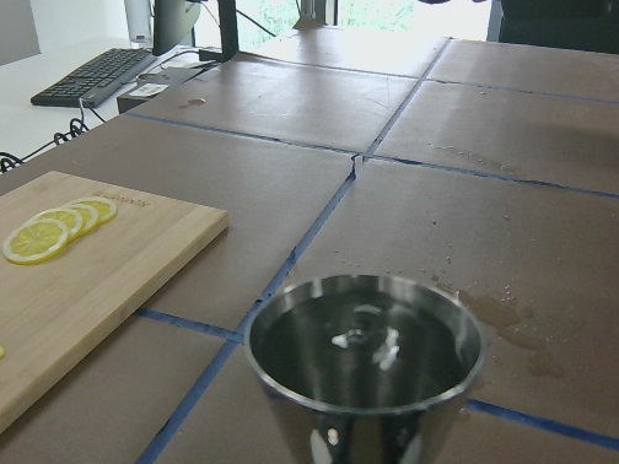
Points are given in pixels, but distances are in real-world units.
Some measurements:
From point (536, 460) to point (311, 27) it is 131.3 centimetres.
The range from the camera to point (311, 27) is 148.0 centimetres.
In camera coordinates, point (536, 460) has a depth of 36.7 centimetres.
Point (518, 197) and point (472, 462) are 39.5 centimetres apart.
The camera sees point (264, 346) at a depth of 14.1 centimetres.
